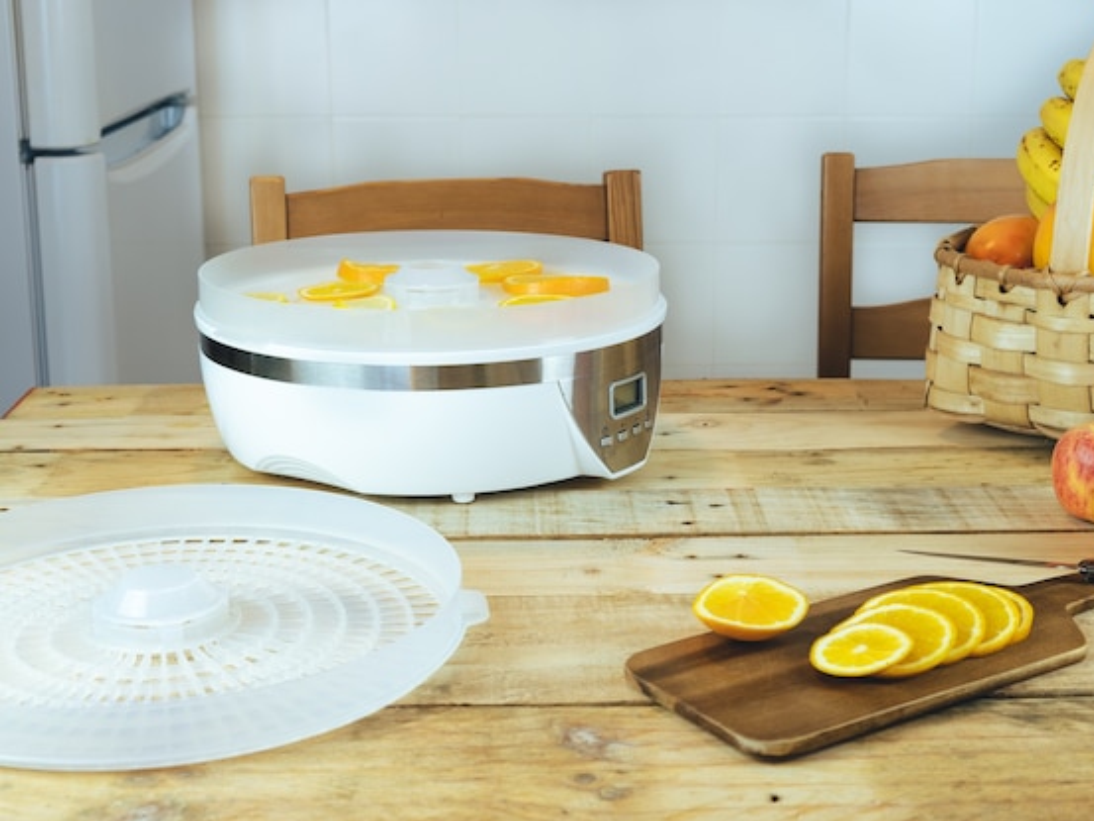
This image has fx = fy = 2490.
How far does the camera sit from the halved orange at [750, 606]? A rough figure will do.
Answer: Maybe 1.4 meters.
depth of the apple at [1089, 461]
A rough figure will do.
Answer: 1.6 meters or so.
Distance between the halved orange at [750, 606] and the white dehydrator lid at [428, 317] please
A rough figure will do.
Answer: Straight line: 0.3 meters.
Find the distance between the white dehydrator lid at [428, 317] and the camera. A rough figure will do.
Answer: I'd estimate 1.6 meters.
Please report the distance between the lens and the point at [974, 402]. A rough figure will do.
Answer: It's about 1.8 meters away.
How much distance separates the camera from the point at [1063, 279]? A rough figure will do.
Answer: Somewhere near 1.7 meters.
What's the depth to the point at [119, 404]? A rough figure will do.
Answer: 1.9 meters, roughly.
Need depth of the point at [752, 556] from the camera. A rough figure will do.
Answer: I'd say 1.6 meters.
